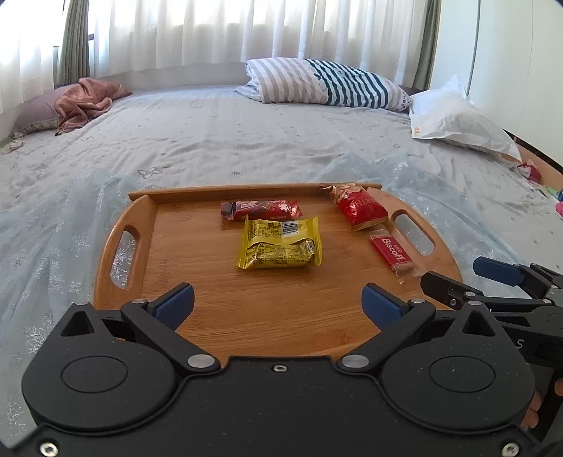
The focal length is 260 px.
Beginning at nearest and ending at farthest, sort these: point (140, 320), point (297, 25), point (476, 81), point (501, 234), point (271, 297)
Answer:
point (140, 320) → point (271, 297) → point (501, 234) → point (476, 81) → point (297, 25)

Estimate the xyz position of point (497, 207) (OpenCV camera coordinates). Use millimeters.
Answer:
(509, -33, 462)

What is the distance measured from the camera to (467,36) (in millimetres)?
952

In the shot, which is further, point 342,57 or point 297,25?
point 342,57

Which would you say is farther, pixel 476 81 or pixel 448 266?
pixel 476 81

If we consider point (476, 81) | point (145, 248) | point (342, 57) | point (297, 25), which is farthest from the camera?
point (342, 57)

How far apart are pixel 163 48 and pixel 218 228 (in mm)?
1475

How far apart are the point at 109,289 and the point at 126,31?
1.65 meters

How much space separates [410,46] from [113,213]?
2.02 meters

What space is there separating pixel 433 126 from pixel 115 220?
1.03m

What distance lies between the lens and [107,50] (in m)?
1.05

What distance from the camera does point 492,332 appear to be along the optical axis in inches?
2.39

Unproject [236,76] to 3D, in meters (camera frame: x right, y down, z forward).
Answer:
(-0.265, -0.875, 1.392)

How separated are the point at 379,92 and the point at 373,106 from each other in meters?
0.10

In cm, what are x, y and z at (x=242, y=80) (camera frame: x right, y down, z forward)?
(-23.0, -84.9, 141.1)

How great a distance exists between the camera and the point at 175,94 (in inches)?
44.03

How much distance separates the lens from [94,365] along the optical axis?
0.05 m

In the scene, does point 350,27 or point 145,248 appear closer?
point 145,248

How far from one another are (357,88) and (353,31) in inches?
22.68

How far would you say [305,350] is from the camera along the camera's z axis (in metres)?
0.19

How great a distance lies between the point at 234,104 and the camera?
94.4cm

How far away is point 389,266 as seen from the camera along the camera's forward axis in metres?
0.27

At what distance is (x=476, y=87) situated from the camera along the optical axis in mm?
1020
